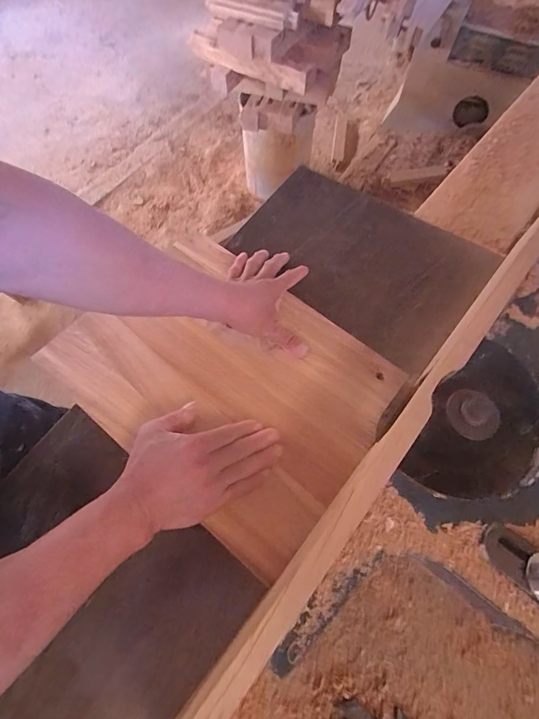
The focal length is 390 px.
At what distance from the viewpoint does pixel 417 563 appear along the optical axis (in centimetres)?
41.0

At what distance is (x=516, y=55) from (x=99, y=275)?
2.00 meters

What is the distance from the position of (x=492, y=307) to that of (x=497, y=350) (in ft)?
0.15

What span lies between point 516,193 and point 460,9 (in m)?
1.52

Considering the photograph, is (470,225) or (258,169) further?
(258,169)

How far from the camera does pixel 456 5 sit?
1588mm

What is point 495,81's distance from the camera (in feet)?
5.37

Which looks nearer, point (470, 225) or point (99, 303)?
point (99, 303)

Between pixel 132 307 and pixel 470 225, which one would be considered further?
pixel 470 225

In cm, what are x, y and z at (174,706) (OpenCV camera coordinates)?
(-8.8, 32.2, 36.1)

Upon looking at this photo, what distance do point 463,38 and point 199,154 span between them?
1248 millimetres

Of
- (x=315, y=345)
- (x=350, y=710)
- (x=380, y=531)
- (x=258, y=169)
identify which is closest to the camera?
(x=380, y=531)

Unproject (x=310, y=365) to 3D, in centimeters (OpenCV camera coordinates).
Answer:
(5.2, 0.8, 49.4)

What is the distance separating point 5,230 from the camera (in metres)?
0.27

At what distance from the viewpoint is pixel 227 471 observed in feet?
1.33

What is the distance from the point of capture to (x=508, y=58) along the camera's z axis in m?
1.57

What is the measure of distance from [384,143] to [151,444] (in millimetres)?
2128

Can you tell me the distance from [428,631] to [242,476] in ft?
0.79

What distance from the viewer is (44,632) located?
0.979 ft

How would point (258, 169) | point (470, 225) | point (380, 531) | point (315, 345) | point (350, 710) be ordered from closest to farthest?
1. point (380, 531)
2. point (350, 710)
3. point (315, 345)
4. point (470, 225)
5. point (258, 169)

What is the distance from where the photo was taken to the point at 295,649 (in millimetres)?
283

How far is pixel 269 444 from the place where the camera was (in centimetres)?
43.9

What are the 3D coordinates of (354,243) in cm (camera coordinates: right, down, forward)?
(13.6, -18.4, 62.0)
